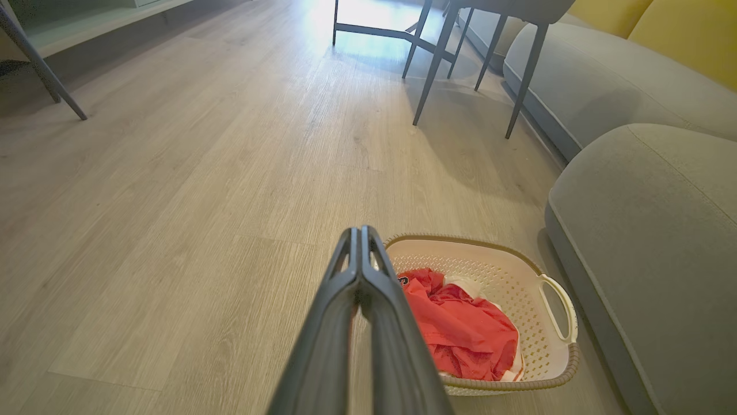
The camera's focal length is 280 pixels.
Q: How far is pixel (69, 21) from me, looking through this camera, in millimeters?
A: Approx. 1010 mm.
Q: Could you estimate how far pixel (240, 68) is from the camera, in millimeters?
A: Approx. 1282 mm.
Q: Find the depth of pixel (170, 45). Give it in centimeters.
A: Approx. 139 cm.
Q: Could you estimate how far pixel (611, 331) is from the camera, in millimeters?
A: Approx. 474 mm.
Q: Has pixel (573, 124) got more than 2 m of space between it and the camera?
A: Nope.
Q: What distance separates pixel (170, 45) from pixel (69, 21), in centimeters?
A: Approx. 42 cm.
